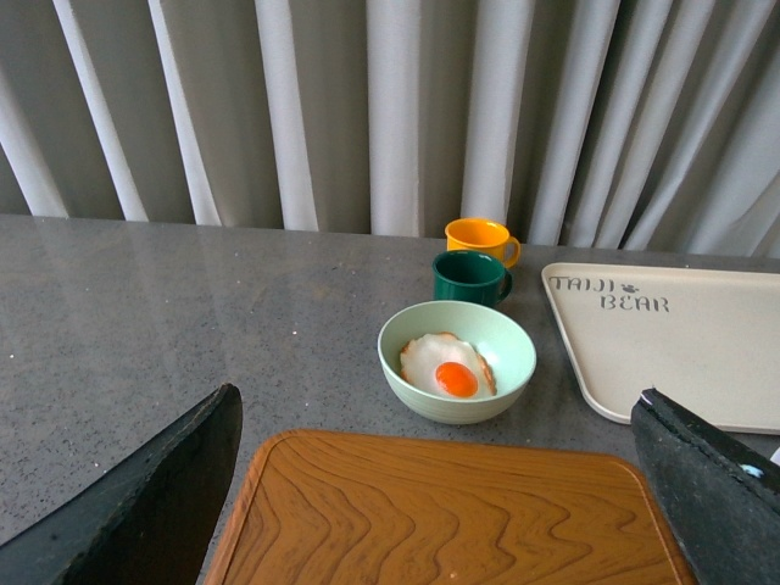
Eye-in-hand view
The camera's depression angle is 32°.
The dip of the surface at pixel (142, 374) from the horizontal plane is 0°.
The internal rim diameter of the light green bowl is 13 cm.
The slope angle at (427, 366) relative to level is 11°.
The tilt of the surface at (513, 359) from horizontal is 66°.
